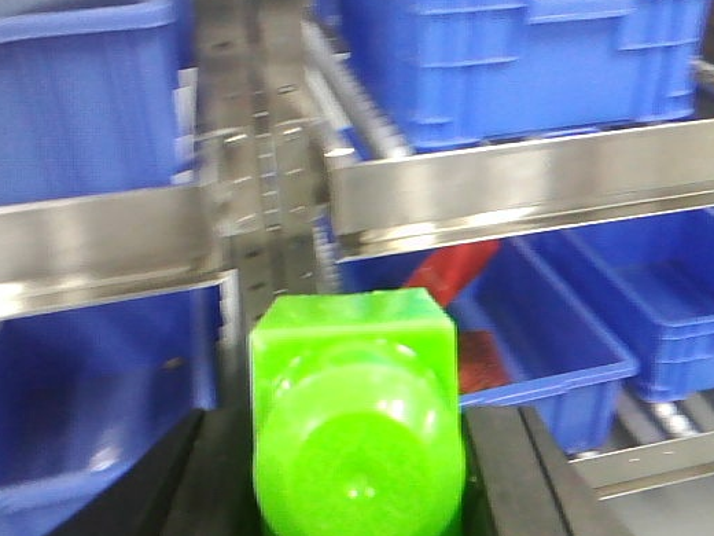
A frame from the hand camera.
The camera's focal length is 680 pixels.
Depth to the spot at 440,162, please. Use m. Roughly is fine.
0.66 metres, roughly.

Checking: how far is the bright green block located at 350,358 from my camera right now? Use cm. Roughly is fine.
Roughly 10 centimetres.

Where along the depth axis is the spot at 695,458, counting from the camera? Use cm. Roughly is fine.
118 centimetres from the camera.

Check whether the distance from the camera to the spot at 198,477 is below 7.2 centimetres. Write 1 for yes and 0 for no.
0

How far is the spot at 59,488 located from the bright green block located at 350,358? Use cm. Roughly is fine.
~82 centimetres

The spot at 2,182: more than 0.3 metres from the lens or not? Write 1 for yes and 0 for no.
1

